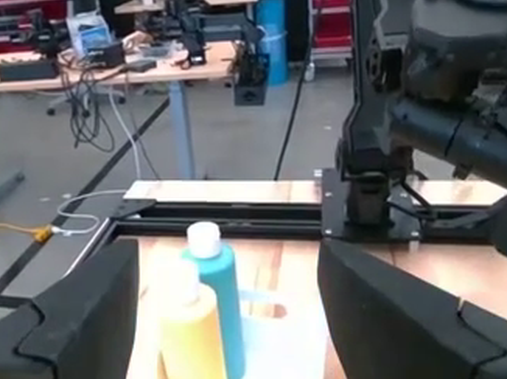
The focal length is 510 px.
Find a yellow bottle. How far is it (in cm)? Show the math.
Location: (190, 320)
Opposite edges: (162, 355), (222, 347)
Apparent size = √((222 − 162)² + (355 − 347)²) = 61 px
True size ≈ 4.7 cm
Depth = focal length × true size / apparent size = 510 × 4.7 / 61 = 39.3 cm
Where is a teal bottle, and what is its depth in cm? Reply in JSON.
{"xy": [207, 250], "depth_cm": 42.8}
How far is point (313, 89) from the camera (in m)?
4.194
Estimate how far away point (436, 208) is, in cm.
69.3
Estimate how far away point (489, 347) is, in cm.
6.1
